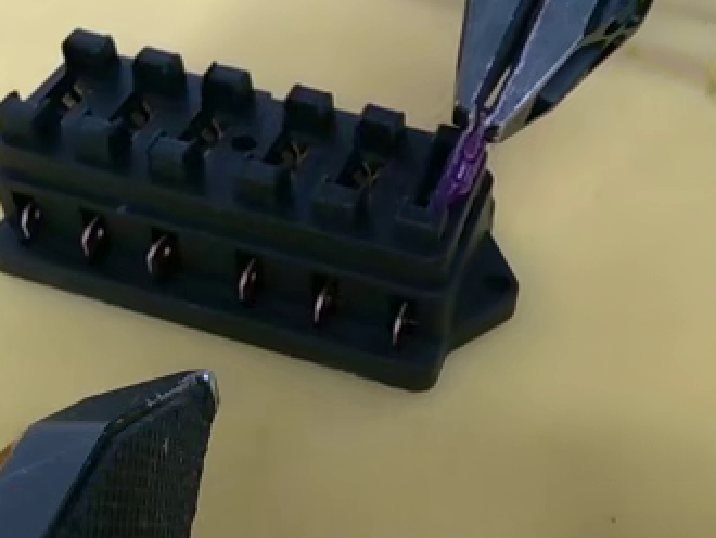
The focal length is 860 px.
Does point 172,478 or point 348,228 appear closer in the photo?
point 172,478

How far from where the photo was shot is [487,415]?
163mm

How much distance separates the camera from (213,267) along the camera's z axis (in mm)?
173

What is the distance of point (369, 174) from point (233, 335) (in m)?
0.04

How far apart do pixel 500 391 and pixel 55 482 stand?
109 millimetres

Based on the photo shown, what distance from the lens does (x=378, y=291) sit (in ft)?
0.53

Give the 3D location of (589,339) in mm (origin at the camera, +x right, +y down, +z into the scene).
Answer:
(48, 15, 174)

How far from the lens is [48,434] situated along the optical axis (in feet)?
0.25

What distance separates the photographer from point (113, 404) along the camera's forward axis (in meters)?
0.09

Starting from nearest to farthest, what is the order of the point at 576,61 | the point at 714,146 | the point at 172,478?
the point at 172,478, the point at 576,61, the point at 714,146

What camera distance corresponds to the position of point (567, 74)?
150 millimetres

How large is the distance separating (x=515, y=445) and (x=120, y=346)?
0.08 metres

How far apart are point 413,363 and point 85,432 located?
0.09 m

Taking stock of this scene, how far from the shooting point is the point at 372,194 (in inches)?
6.35

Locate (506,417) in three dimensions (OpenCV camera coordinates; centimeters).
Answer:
(2.9, 2.9, 16.2)

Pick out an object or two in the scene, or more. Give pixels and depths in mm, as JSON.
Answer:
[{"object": "purple fuse", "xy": [456, 159], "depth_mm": 157}]

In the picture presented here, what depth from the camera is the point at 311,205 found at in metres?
0.16

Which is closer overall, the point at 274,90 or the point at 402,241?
the point at 402,241
